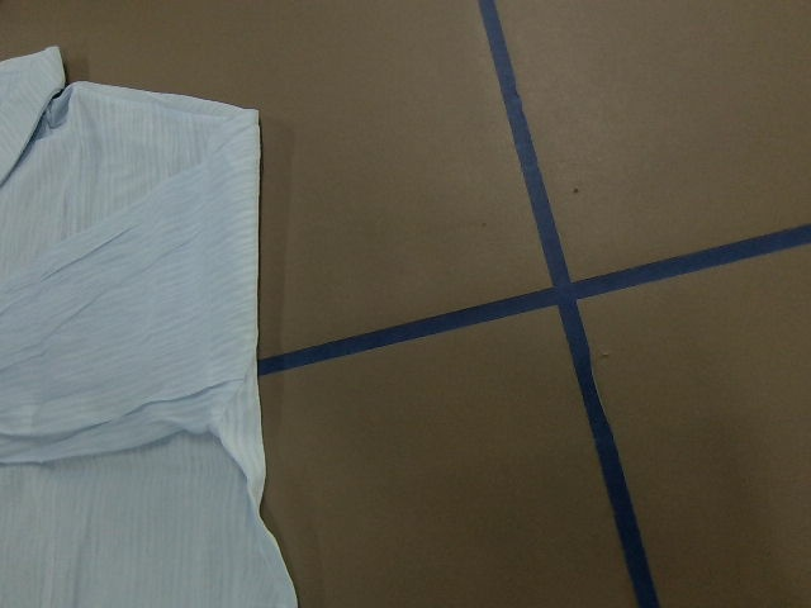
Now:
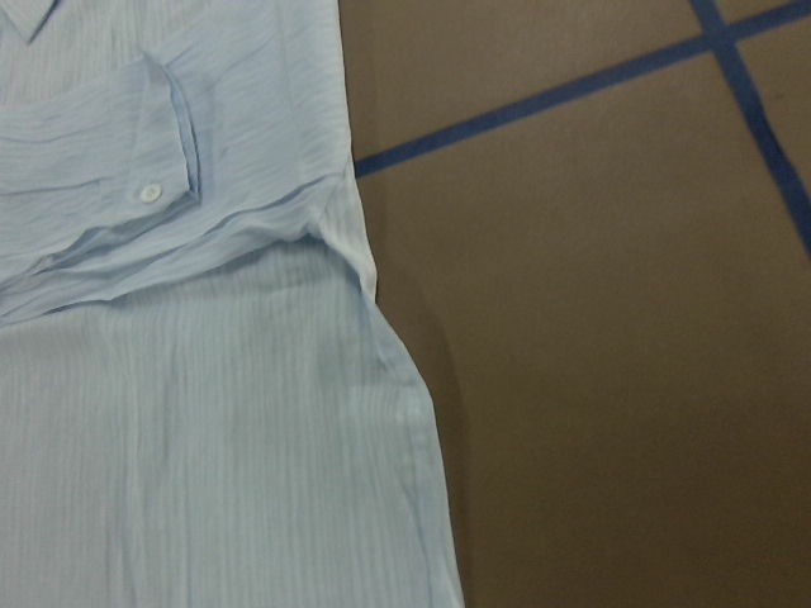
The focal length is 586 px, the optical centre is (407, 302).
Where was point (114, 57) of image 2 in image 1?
[63, 228]
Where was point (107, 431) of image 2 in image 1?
[27, 585]
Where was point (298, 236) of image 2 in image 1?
[202, 431]
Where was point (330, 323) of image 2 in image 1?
[222, 513]
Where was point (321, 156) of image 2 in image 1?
[227, 360]
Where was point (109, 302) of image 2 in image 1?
[40, 464]
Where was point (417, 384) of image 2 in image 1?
[286, 583]
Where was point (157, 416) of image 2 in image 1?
[71, 577]
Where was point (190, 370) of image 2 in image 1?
[102, 539]
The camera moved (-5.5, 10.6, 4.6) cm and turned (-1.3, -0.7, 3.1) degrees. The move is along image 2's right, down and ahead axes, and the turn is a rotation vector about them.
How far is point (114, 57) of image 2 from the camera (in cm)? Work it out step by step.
Match in image 1: (63, 228)
Lens distortion: small
Without the rotation = (63, 228) rotated by (1.3, 0.7, -3.1) degrees = (68, 233)
Parallax in y = 233 − 57 = 176 px
Pixels from centre = 233 − 302 = -69 px
Depth = (focal length × move down − pixels from centre × move ahead) / parallax = (586 × 10.6 − (-69) × 4.6) / 176 = (6211.6 − (-317.4)) / 176 = 6529 / 176 = 37.1 cm
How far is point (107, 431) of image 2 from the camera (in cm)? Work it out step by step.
Match in image 1: (27, 585)
Lens distortion: small
Without the rotation = (27, 585) rotated by (1.3, 0.7, -3.1) degrees = (56, 586)
Parallax in y = 586 − 431 = 155 px
Pixels from centre = 586 − 302 = 284 px
Depth = (focal length × move down − pixels from centre × move ahead) / parallax = (586 × 10.6 − 284 × 4.6) / 155 = (6211.6 − 1306.4) / 155 = 4905.2 / 155 = 31.6 cm
